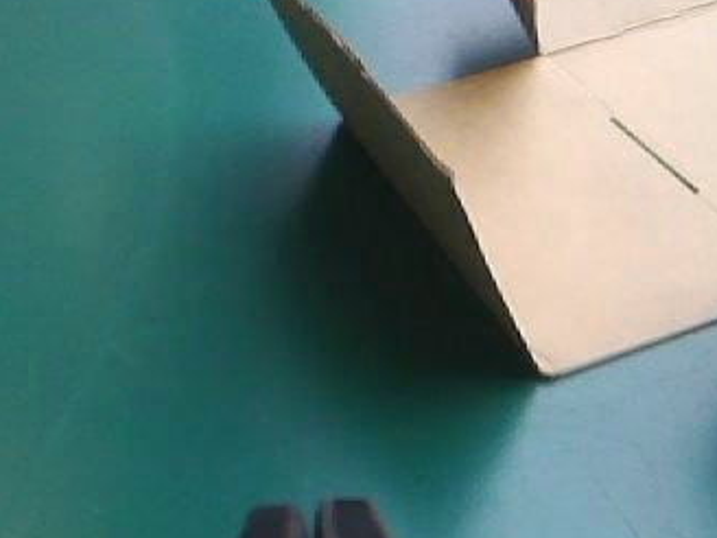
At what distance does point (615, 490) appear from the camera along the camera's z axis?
0.317 m

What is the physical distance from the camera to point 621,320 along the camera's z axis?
0.372 metres

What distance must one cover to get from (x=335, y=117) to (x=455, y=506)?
0.217m

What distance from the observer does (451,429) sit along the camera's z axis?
337mm

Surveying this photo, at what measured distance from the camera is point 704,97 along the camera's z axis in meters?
0.476

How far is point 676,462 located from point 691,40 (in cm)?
25.5

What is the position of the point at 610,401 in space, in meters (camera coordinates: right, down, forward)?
(0.079, 0.042, 0.343)

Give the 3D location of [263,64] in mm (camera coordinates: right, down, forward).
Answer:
(-46, -98, 517)

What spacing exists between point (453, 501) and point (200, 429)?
0.274 feet

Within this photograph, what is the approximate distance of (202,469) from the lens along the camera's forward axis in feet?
1.075

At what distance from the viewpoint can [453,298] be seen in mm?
383

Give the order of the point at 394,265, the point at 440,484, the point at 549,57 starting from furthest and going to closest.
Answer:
1. the point at 549,57
2. the point at 394,265
3. the point at 440,484

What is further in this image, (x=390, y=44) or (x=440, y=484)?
(x=390, y=44)

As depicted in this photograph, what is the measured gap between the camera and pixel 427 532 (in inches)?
12.12

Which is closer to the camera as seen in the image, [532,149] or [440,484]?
[440,484]

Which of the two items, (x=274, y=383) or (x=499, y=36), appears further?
(x=499, y=36)

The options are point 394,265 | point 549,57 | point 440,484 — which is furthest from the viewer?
point 549,57

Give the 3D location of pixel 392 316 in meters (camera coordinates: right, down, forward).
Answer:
(0.012, 0.016, 0.377)

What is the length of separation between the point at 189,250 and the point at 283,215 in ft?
0.133

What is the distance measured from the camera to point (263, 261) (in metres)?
0.403

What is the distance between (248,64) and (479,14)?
119 mm

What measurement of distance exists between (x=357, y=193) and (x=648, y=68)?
15.4 cm

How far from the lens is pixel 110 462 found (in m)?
0.331
